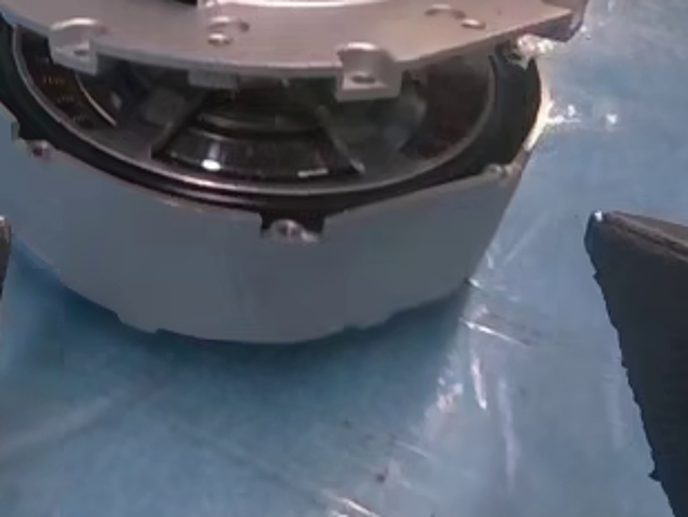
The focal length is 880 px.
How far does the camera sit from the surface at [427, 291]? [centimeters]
13.1

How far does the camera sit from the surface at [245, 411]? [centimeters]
12.8

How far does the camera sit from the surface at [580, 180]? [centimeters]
18.1

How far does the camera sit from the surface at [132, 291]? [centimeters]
11.8

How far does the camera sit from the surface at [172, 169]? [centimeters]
10.7

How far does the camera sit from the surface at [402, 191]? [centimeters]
11.5

